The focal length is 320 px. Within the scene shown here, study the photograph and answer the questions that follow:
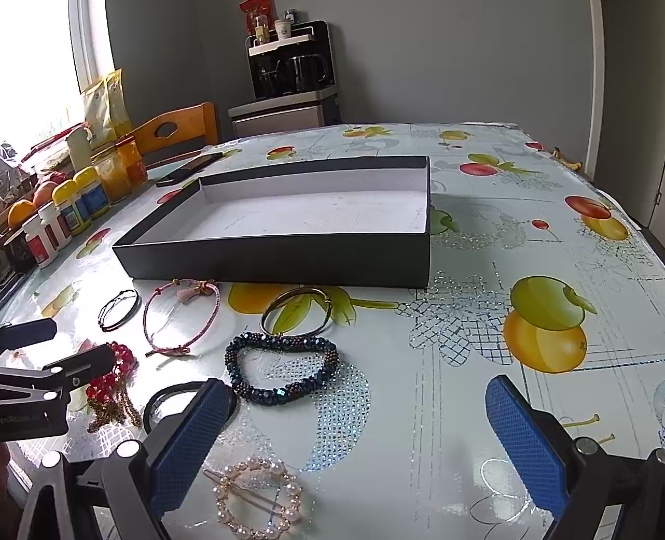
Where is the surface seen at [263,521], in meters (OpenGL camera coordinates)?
(-0.032, -0.104, -0.101)

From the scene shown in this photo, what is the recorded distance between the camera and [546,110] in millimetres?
1134

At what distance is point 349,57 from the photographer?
1.250m

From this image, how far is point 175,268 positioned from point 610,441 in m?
0.327

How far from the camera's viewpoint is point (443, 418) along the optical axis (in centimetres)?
12.9

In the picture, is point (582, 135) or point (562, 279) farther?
point (582, 135)

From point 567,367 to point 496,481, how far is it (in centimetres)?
7.8

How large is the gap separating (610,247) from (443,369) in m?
0.216

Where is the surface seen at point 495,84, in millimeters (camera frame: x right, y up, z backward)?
(723, 875, -1151)

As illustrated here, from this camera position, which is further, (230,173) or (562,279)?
(230,173)

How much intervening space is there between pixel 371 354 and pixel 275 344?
5.6 centimetres

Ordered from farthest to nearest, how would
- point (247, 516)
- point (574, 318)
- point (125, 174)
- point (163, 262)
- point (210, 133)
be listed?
point (210, 133) > point (125, 174) > point (163, 262) > point (574, 318) > point (247, 516)

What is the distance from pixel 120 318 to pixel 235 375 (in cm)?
15.4

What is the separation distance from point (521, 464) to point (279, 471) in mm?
96

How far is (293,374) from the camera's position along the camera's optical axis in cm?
16.6

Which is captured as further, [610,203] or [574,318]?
[610,203]

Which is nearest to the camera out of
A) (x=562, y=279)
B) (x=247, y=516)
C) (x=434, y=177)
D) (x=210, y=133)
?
(x=247, y=516)

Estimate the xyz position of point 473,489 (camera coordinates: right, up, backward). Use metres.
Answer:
(0.056, -0.089, -0.098)

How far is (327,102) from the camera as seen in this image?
1.210 metres

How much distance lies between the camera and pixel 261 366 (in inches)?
6.86

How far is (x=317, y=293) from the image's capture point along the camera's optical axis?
0.219 meters

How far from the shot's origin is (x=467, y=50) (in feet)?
3.589

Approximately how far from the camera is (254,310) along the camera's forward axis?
8.53 inches
